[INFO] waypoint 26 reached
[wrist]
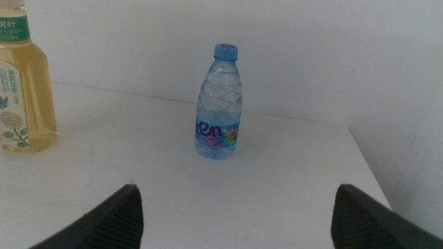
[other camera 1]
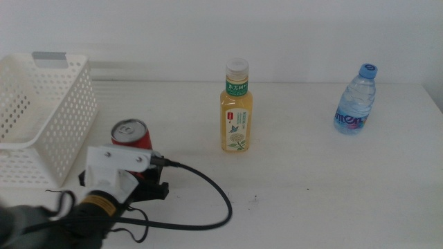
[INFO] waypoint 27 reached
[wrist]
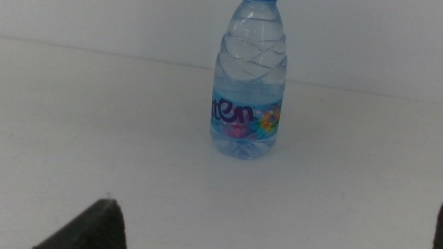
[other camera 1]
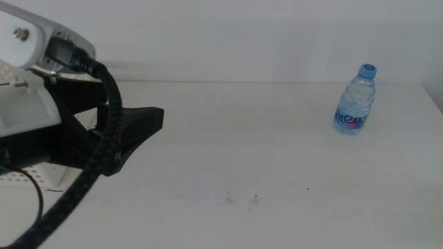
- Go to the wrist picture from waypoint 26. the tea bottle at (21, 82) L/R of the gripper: Left
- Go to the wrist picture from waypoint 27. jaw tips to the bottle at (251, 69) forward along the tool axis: 30.9 cm
